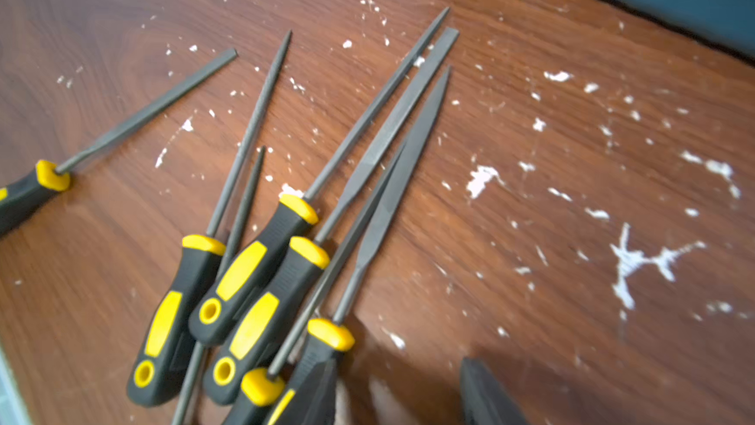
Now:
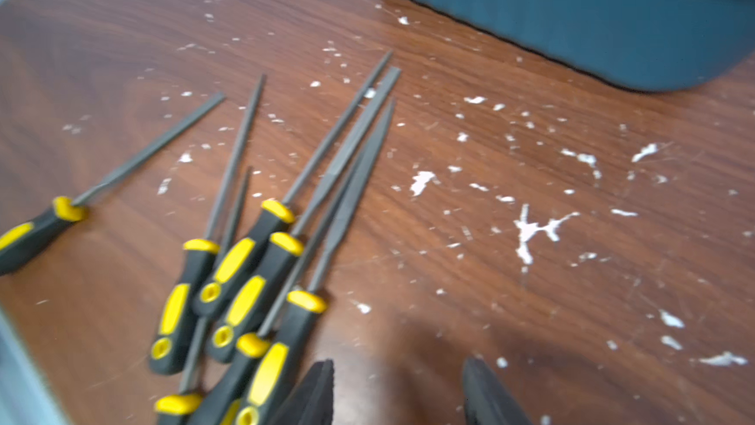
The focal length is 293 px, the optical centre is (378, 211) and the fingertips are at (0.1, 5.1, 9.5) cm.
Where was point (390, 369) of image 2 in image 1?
out of view
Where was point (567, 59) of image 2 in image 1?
[698, 27]
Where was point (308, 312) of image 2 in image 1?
[333, 351]
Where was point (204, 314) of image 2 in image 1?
[201, 338]
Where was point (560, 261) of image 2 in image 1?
[676, 310]
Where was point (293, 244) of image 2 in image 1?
[317, 253]
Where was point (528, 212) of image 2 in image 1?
[629, 235]
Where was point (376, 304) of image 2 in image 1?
[415, 337]
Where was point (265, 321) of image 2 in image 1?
[279, 353]
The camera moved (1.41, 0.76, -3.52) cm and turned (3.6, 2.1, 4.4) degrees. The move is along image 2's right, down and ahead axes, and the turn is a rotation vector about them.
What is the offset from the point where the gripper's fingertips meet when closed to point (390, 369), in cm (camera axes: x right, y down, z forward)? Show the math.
Match in image 1: out of view, so can't triangulate
Depth ≈ 13.0 cm
Right of the camera ≈ 0.5 cm
Down from the camera ≈ 6.6 cm
Offset = (right, down, depth) - fingertips = (0.5, 6.6, 13.0) - (0.1, 5.1, 9.5) = (0.4, 1.5, 3.5) cm
Between the fingers? no
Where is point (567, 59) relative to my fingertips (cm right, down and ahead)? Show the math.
Match in image 1: (698, 27)
Lens distortion: small
Corrected for the turn = (698, 27) rotated by (-3.6, -2.1, -4.4) degrees = (651, 36)
Shift in x = 651 - 567 = 84 px
Pixels from centre = 651 - 378 = 273 px
Depth = (focal length * move right - pixels from centre * move ahead) / shift = (293 * 1.41 - 273 * (-3.52)) / 84 = (413.13 - (-960.96)) / 84 = 1374.09 / 84 = 16.4 cm
Right of the camera ≈ 10.7 cm
Down from the camera ≈ -7.9 cm
Offset = (right, down, depth) - fingertips = (10.7, -7.9, 16.4) - (0.1, 5.1, 9.5) = (10.6, -13.0, 6.9) cm
Between the fingers? no
